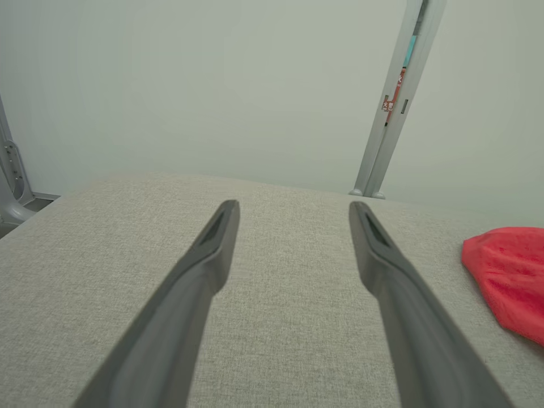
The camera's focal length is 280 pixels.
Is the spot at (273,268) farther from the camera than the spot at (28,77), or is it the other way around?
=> The spot at (28,77).
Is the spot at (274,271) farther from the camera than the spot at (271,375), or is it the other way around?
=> The spot at (274,271).
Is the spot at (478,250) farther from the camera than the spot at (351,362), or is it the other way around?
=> The spot at (478,250).
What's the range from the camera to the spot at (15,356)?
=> 19.6 cm.
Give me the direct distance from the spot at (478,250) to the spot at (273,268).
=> 23.2 cm.
